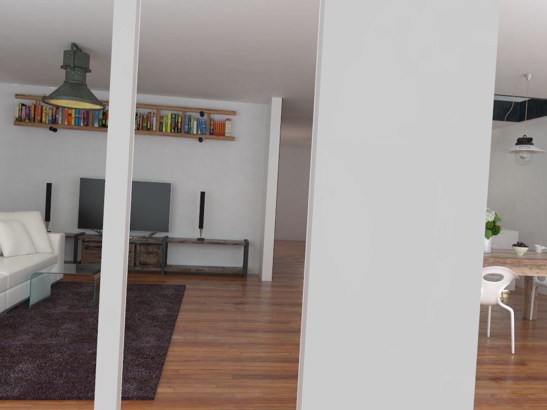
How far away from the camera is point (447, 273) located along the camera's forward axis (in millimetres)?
2107

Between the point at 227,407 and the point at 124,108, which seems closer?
the point at 124,108

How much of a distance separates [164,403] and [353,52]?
2067 millimetres

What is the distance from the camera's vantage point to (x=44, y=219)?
21.7 ft

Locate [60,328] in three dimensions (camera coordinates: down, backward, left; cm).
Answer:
(98, -378, 170)

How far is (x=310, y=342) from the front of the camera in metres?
2.04

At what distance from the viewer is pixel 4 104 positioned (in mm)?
6508

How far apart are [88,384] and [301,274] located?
4.71 m

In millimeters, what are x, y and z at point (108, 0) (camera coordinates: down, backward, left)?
(-1469, -3405, 1185)

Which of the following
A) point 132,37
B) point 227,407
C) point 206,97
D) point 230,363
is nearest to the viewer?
point 132,37

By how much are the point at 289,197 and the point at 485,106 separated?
10601 mm

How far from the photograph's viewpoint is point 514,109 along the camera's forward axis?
7.20m

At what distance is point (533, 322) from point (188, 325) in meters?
3.56

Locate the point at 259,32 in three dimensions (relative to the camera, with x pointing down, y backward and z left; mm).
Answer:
(-1418, -3900, 117)

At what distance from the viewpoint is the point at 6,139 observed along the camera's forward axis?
6.53m

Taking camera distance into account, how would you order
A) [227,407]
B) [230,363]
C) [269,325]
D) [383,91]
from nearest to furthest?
1. [383,91]
2. [227,407]
3. [230,363]
4. [269,325]

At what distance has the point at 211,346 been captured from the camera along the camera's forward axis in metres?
3.60

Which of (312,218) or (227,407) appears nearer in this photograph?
(312,218)

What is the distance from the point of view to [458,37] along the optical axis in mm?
2083

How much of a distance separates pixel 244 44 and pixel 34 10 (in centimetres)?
169

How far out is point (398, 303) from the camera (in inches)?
81.9

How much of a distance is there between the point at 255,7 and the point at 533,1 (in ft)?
6.00
